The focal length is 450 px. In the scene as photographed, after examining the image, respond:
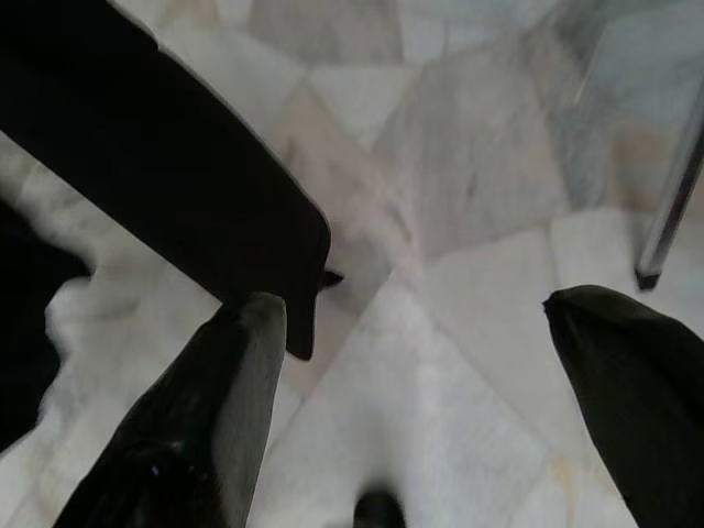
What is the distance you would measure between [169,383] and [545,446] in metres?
0.66

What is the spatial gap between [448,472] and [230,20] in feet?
2.79

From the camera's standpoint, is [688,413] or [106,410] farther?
[106,410]

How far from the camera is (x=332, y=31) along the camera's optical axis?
786 mm

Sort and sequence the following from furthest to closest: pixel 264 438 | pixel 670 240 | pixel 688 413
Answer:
1. pixel 670 240
2. pixel 264 438
3. pixel 688 413

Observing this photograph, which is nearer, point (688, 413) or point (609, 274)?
point (688, 413)

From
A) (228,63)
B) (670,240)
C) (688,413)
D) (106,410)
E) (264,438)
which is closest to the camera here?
(688,413)

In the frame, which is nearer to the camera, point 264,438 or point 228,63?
point 264,438

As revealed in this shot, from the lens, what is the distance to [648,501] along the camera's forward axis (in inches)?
2.74

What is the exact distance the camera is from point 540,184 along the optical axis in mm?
664

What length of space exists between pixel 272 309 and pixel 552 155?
683mm

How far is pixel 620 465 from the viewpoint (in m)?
0.08

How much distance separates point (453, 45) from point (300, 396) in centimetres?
61.4

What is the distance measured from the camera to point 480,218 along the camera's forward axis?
0.67 metres

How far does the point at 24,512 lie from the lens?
0.69 m

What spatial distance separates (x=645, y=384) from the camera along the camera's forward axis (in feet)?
0.22

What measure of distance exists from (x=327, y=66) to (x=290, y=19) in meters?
0.13

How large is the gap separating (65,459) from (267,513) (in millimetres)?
339

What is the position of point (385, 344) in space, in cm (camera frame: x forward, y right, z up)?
(65.4, 4.8, -12.9)

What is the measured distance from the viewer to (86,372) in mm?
711

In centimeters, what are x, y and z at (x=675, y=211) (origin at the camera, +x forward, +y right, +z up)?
(53.6, 39.5, 5.6)

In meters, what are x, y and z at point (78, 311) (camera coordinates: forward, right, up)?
(0.736, -0.461, -0.091)

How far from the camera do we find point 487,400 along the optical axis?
0.62m
